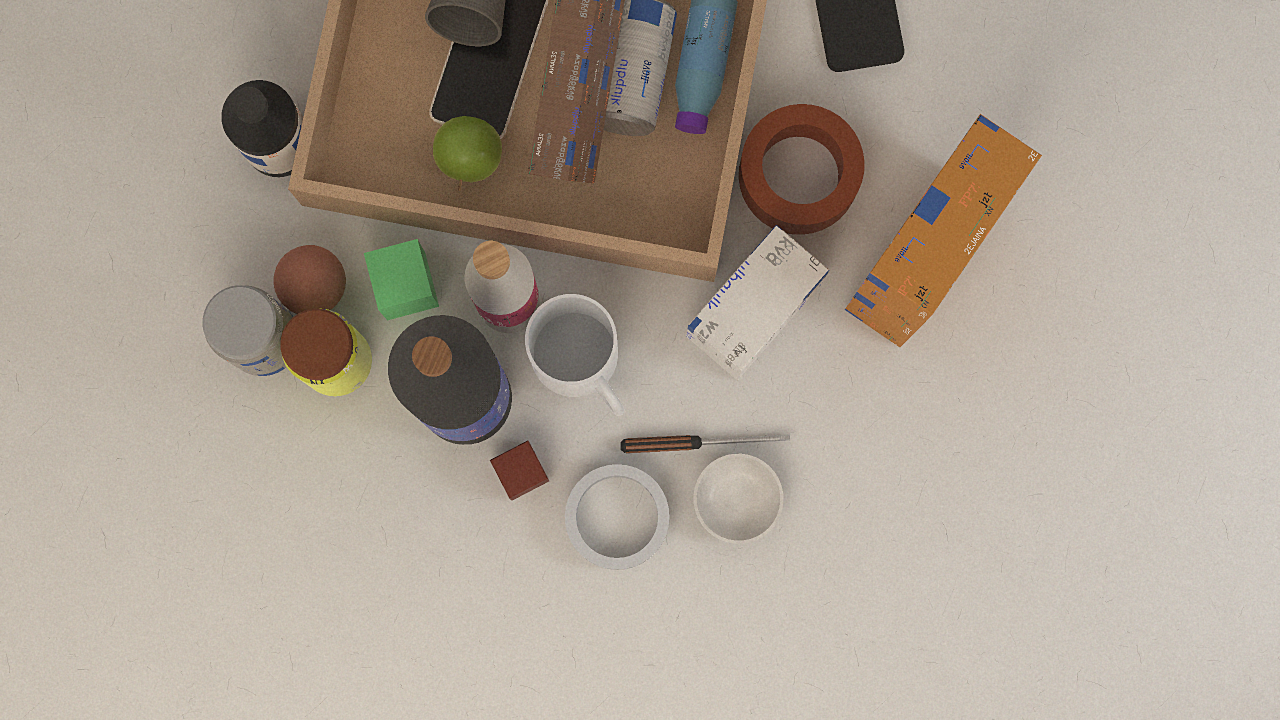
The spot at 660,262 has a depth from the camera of 1.8 metres.
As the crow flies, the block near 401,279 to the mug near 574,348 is 0.2 metres.
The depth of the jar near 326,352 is 1.7 metres.
